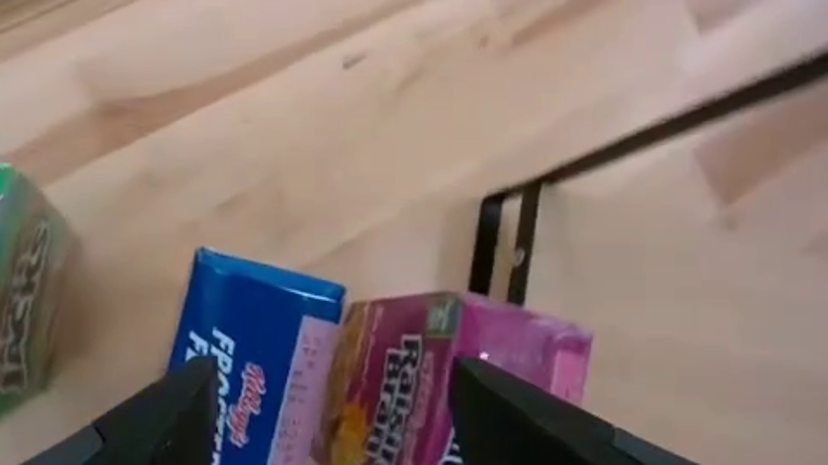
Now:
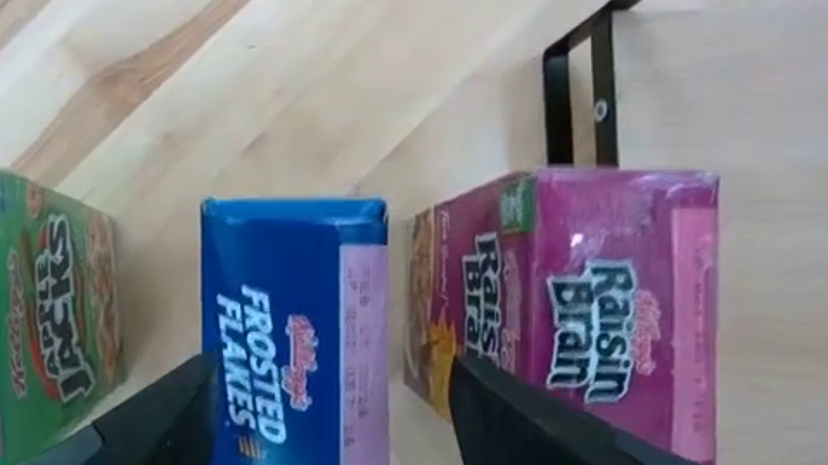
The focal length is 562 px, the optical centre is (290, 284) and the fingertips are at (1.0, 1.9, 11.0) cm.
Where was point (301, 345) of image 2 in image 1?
[251, 390]
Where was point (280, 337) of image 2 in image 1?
[236, 379]
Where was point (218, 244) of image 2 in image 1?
[204, 289]
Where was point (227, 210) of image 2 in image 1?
[217, 261]
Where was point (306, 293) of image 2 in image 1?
[266, 347]
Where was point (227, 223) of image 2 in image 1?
[215, 273]
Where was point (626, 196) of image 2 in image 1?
[526, 332]
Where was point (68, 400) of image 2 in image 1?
[5, 392]
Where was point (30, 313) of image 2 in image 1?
[1, 304]
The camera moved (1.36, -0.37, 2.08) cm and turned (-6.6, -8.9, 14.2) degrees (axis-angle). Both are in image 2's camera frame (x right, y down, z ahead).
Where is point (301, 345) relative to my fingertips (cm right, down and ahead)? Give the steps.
Same point in image 1: (251, 390)
Lens distortion: small
Corrected for the turn = (251, 390) rotated by (6.6, 8.9, -14.2) degrees = (357, 320)
Shift in x = 357 − 301 = 56 px
Pixels from centre = 357 − 290 = 67 px
Depth = (focal length × move right − pixels from centre × move ahead) ÷ shift = (562 × 1.36 − 67 × 2.08) ÷ 56 = (764.32 − 139.36) ÷ 56 = 624.96 ÷ 56 = 11.2 cm
Right of the camera = (x − centre x) × depth ÷ focal length = (301 − 290) × 11.2 ÷ 562 = 0.2 cm
Down from the camera = (y − centre y) × depth ÷ focal length = (345 − 284) × 11.2 ÷ 562 = 1.2 cm
From the fingertips = (right, down, depth) − fingertips = (0.2, 1.2, 11.2) − (1.0, 1.9, 11.0) = (-0.8, -0.7, 0.2) cm
Would the fingertips close on that exact spot? yes
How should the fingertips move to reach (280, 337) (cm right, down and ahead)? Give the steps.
Same point in image 1: (236, 379)
Lens distortion: small
Corrected for the turn = (236, 379) rotated by (6.6, 8.9, -14.2) degrees = (340, 313)
Shift in x = 340 − 280 = 60 px
Pixels from centre = 340 − 290 = 50 px
Depth = (focal length × move right − pixels from centre × move ahead) ÷ shift = (562 × 1.36 − 50 × 2.08) ÷ 60 = (764.32 − 104) ÷ 60 = 660.32 ÷ 60 = 11.0 cm
Right of the camera = (x − centre x) × depth ÷ focal length = (280 − 290) × 11.0 ÷ 562 = -0.2 cm
Down from the camera = (y − centre y) × depth ÷ focal length = (337 − 284) × 11.0 ÷ 562 = 1.0 cm
From the fingertips = (right, down, depth) − fingertips = (-0.2, 1.0, 11.0) − (1.0, 1.9, 11.0) = (-1.2, -0.9, 0.0) cm
Would the fingertips close on that exact spot? yes
